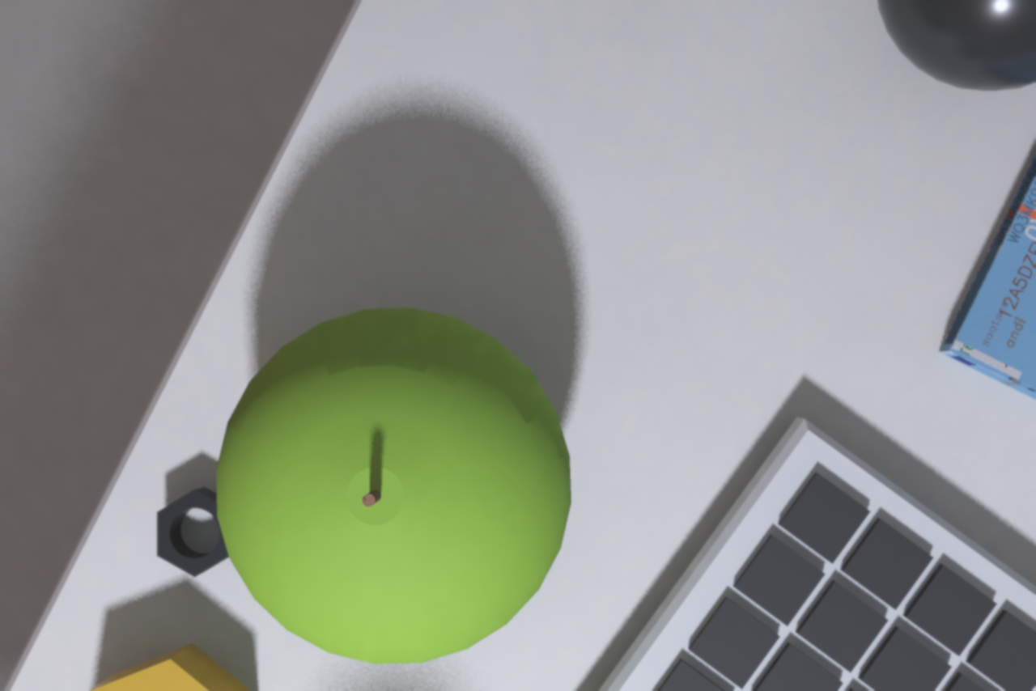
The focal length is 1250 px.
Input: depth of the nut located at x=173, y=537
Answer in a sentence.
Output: I'd estimate 32.0 cm.
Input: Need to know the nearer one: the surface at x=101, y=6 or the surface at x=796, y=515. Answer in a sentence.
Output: The nearer one is the surface at x=796, y=515.
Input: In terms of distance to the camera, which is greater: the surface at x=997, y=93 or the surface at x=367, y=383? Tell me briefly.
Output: Looks like the surface at x=997, y=93.
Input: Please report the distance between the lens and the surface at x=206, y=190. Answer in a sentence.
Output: The surface at x=206, y=190 sits about 110.2 cm away.
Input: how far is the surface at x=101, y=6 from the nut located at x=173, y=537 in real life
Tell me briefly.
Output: Just about 90.9 cm.
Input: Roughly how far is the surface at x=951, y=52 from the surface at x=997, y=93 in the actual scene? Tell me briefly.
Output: approx 4.5 cm
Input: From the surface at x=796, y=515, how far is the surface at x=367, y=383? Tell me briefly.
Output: Somewhere around 11.6 cm.
